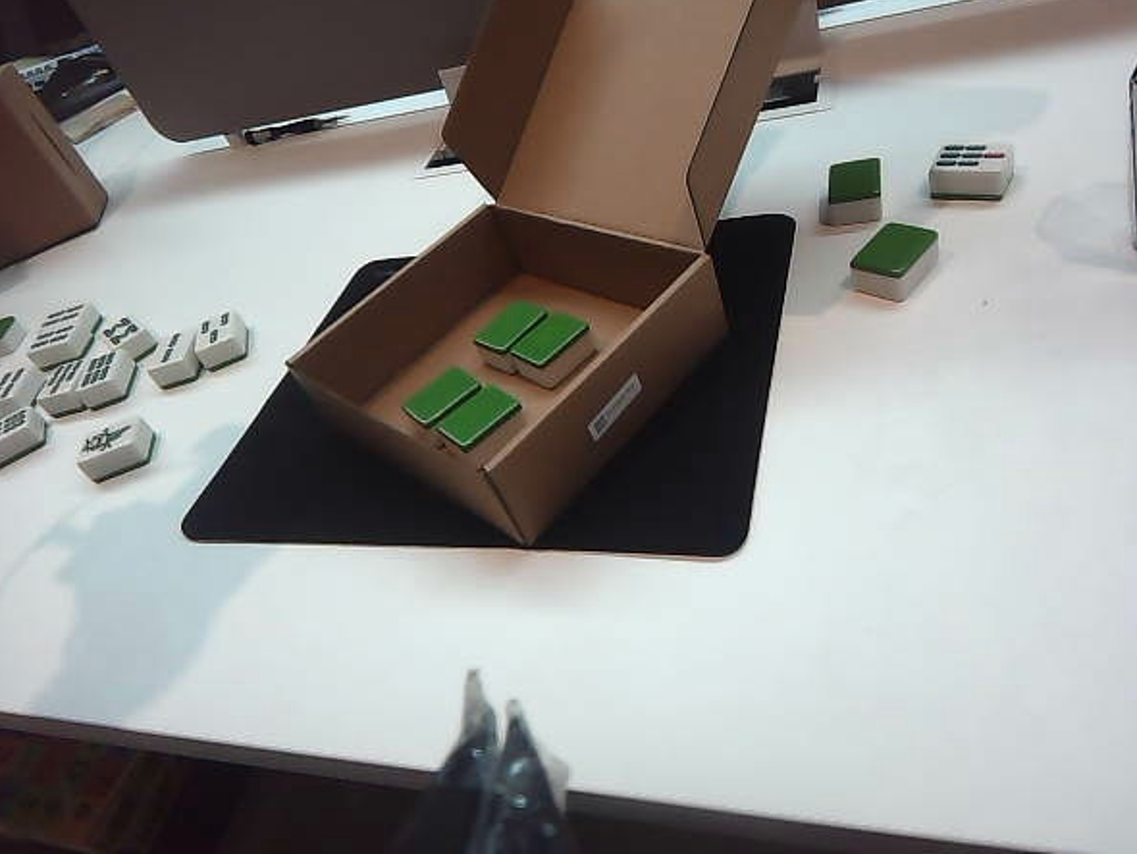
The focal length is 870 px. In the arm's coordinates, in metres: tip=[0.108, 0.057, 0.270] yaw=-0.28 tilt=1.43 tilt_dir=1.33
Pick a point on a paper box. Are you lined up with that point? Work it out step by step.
Paper box: pixel (532, 452)
Where the gripper would land if lowered vertically: below the picture
Error right in the picture ≈ -0.083 m
Error up in the picture ≈ 0.264 m
Picture right, in the arm's axes = (cos(yaw), sin(yaw)) = (cos(-0.28), sin(-0.28)) = (0.961, -0.276)
Picture up, in the arm's axes = (-sin(yaw), cos(yaw)) = (0.276, 0.961)
Move = error right × picture right + error up × picture up = -0.083 × (0.961, -0.276) + 0.264 × (0.276, 0.961) = (-0.007, 0.277) m
Target = tip + move = (0.108, 0.057) + (-0.007, 0.277) = (0.101, 0.334) m
Length of the move = √((-0.007)² + 0.277²) = 0.277 m
Lined up (within 0.02 m)? 0.277 ≥ 0.02, so no
